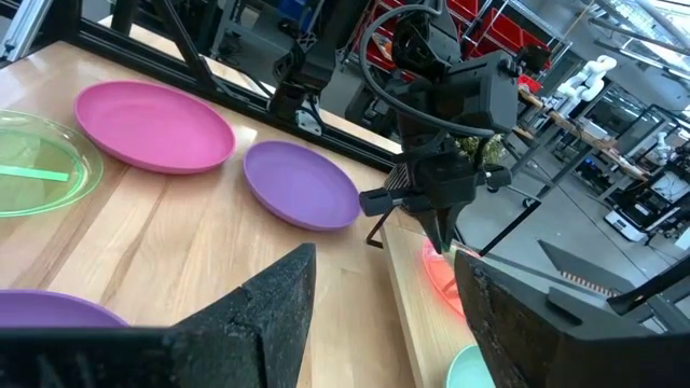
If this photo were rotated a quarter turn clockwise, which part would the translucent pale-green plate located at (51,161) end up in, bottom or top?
Top
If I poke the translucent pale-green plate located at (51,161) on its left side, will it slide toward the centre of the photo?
Yes
